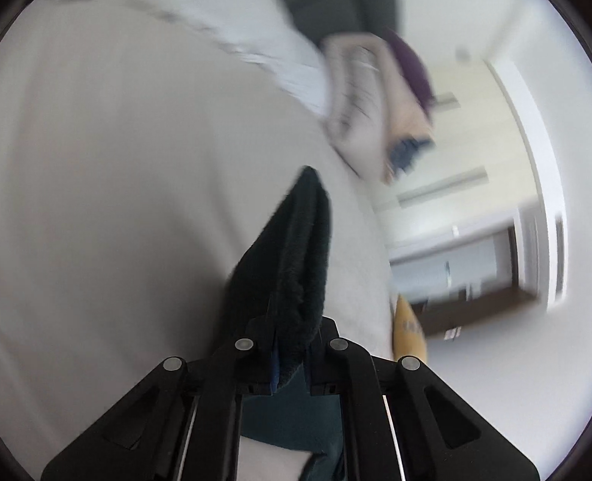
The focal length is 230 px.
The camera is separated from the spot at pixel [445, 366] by 1.84 m.
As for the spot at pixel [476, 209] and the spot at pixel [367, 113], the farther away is the spot at pixel [476, 209].
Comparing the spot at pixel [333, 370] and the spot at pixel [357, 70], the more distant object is the spot at pixel [357, 70].
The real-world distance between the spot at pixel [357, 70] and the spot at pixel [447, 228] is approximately 1.96 m.
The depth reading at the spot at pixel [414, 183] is 2.14 m.
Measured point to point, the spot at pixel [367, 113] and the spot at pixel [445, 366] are 2.46 m apart.
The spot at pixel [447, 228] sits 2.14 m from the camera.
